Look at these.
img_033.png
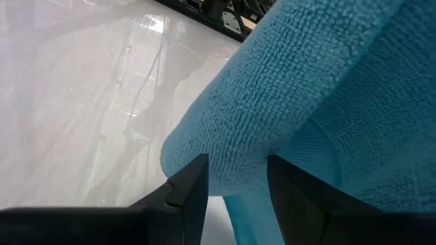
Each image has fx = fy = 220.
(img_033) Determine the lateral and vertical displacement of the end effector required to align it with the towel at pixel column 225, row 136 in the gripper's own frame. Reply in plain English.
Roughly 8 millimetres to the left and 12 millimetres up.
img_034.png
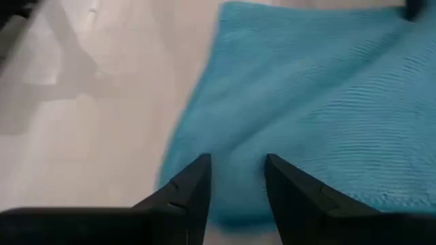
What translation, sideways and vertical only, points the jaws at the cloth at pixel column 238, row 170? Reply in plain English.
Shift it 1 millimetre to the left and 9 millimetres down.
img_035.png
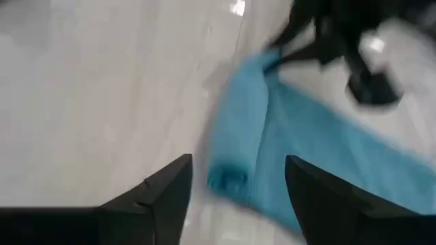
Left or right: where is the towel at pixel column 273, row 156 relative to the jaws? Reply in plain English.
Right!
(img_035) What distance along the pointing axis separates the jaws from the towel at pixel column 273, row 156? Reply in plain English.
Around 83 millimetres forward.
